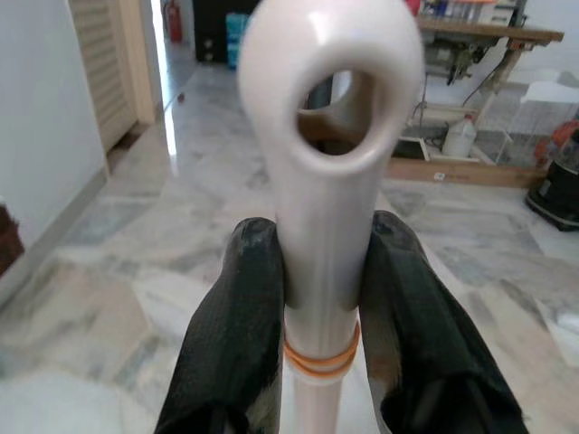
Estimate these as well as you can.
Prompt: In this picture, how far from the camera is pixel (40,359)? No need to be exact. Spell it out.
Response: Eight hundred forty-six millimetres.

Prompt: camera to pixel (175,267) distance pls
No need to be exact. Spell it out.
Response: One thousand one hundred thirty-three millimetres.

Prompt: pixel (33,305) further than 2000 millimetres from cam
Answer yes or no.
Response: No.

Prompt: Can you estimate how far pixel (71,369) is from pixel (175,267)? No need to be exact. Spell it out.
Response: Three hundred eighty millimetres.

